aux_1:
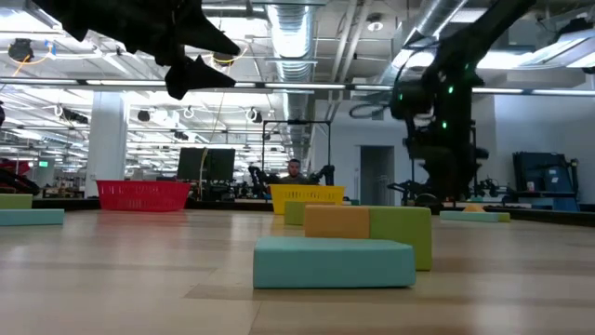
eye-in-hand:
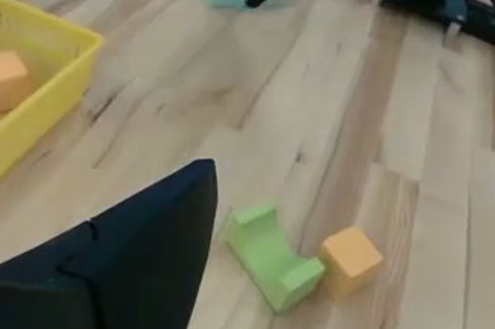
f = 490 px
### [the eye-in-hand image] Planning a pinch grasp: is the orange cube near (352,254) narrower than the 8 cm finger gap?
Yes.

